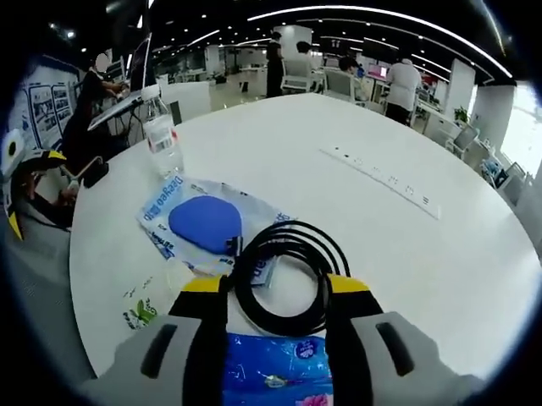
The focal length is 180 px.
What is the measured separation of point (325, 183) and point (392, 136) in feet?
1.384

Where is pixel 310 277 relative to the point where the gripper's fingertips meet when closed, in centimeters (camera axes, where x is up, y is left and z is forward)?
(-2.9, -2.7, 4.8)

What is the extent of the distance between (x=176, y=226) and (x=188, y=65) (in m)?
6.343

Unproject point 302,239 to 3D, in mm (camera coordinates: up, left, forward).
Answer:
(-44, -31, 190)

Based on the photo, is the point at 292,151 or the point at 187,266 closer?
the point at 187,266

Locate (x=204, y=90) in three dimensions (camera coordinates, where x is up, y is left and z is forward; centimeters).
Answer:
(123.4, 79.0, 163.0)

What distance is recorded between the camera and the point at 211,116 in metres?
0.565

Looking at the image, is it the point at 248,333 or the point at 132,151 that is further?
the point at 132,151

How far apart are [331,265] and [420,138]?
2.435 ft

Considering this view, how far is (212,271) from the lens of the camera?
0.172 metres

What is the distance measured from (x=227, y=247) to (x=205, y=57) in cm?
655.2

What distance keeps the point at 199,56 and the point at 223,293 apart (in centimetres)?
659.4

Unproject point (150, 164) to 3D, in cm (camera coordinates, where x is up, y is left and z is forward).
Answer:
(8.2, 29.3, 34.2)

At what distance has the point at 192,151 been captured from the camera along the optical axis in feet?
1.225

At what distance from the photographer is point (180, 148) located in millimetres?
389

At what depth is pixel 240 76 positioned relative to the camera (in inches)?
176.42

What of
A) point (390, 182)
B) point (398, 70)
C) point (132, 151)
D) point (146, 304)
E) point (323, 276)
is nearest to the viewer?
point (146, 304)

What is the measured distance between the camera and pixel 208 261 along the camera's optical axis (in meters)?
0.180

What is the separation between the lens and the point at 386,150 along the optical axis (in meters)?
0.405

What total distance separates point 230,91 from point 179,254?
5.352 metres

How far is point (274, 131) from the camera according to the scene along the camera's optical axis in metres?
0.445

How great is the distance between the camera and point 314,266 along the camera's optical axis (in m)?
0.172

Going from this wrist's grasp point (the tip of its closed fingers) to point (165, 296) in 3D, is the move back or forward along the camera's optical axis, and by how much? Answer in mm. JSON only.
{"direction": "back", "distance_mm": 32}

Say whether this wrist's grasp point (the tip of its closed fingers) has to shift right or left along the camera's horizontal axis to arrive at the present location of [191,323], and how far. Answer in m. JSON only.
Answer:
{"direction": "left", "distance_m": 0.047}

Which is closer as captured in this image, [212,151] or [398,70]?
[212,151]

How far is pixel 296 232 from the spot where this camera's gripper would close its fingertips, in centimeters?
6.7

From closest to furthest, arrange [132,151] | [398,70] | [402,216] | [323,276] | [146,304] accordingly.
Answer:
[146,304]
[323,276]
[402,216]
[132,151]
[398,70]
